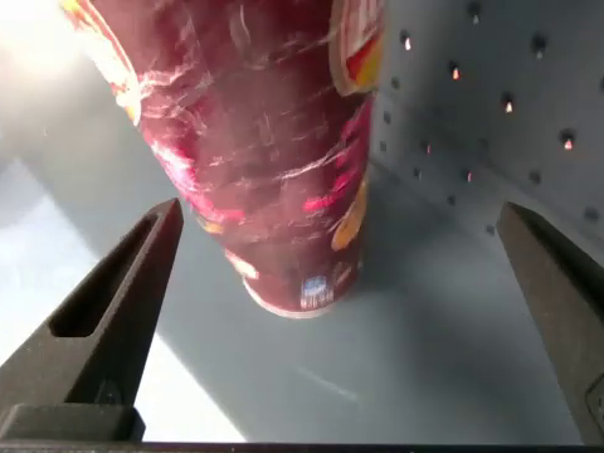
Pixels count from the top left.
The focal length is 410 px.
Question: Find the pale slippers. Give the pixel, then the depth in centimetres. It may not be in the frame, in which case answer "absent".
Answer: absent

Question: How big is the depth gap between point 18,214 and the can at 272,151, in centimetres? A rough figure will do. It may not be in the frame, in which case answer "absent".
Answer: About 17 cm.

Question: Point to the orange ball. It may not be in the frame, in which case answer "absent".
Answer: absent

